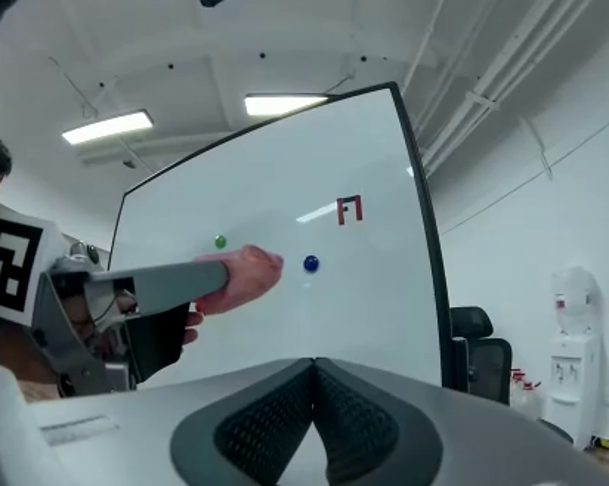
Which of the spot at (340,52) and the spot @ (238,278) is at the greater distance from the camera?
the spot at (340,52)
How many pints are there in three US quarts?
Six pints
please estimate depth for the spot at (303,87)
242.2 cm
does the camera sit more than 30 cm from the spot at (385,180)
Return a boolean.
true
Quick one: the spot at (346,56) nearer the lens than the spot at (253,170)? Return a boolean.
false
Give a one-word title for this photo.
Whiteboard
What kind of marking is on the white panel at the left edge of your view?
It has a black and white blocky square pattern, like a fiducial marker.
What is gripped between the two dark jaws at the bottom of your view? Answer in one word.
Nothing
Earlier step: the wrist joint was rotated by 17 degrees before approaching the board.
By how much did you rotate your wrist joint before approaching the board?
I rotated my wrist joint by 17 degrees.
